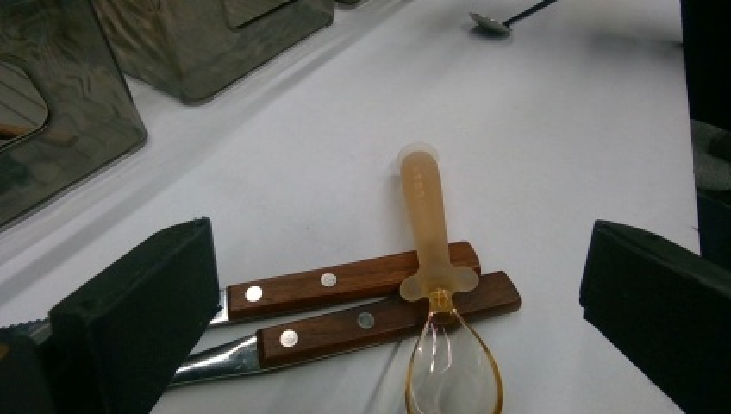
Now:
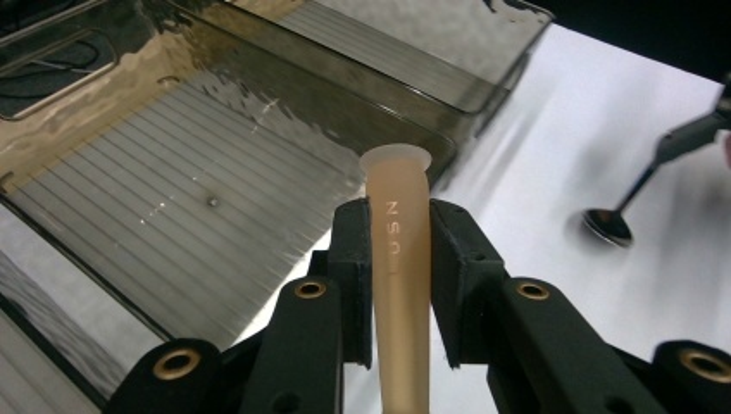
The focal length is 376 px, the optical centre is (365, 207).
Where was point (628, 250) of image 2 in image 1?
[510, 42]
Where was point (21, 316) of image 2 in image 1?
out of view
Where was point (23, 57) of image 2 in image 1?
out of view
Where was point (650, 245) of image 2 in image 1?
[529, 43]
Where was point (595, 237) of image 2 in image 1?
[482, 37]
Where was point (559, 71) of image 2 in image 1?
out of view
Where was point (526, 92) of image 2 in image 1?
out of view
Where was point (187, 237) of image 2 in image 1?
hidden
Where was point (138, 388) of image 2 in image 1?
on the gripper
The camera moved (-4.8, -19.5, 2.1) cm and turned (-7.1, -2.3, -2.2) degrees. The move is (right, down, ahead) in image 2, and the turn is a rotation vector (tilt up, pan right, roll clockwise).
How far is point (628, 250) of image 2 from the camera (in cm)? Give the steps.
In image 1: (510, 42)
Lens distortion: small
Without the rotation = (510, 42) rotated by (7.1, 2.3, 2.2) degrees = (546, -14)
Parallax in y = -14 − 250 = -264 px
Pixels from centre = -14 − 207 = -221 px
Depth = (focal length × move down − pixels from centre × move ahead) / parallax = (376 × (-19.5) − (-221) × 2.1) / (-264) = (-7332 − (-464.1)) / (-264) = -6867.9 / (-264) = 26.0 cm
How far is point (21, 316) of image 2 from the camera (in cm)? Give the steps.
In image 1: out of view, so can't triangulate
Depth by eye ≈ 20.5 cm
